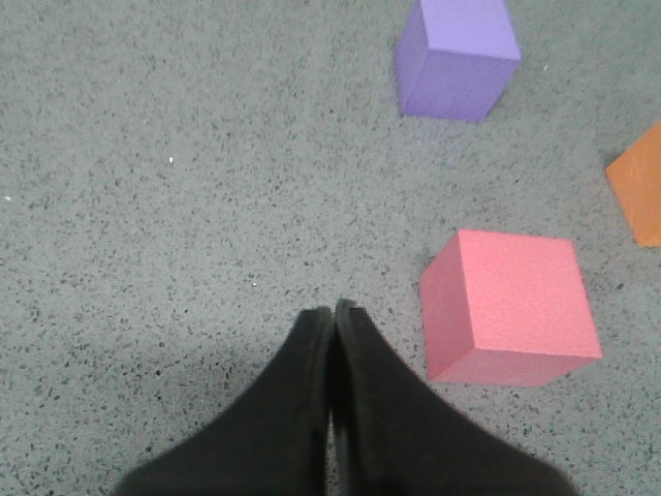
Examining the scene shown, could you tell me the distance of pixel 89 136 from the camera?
304 millimetres

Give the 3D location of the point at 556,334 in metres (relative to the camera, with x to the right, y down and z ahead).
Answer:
(0.099, 0.048, 0.224)

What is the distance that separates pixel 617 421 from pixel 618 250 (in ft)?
0.360

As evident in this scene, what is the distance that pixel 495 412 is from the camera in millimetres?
261

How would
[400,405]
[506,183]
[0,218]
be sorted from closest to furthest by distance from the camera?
[400,405] → [0,218] → [506,183]

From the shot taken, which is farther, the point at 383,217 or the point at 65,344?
the point at 383,217

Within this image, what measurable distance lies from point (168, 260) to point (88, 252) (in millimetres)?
41

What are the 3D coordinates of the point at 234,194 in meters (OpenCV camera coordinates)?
(-0.057, -0.018, 0.300)

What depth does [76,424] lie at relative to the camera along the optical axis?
227 millimetres

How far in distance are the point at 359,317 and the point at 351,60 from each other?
0.986ft

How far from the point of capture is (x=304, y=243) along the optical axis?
292 millimetres

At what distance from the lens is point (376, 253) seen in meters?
0.297

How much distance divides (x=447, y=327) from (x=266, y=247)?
108 mm

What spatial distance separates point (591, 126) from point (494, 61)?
11.9cm

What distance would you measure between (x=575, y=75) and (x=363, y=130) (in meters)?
0.197

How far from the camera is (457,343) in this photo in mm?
234

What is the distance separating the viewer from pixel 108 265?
26.6 cm

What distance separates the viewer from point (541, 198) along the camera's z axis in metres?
0.339

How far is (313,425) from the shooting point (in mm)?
74

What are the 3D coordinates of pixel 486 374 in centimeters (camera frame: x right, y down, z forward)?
(7.6, 7.3, 24.9)

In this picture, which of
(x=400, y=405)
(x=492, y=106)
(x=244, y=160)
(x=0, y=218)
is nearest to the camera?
(x=400, y=405)

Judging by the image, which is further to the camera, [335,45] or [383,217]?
[335,45]

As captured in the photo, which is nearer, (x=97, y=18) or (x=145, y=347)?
(x=145, y=347)
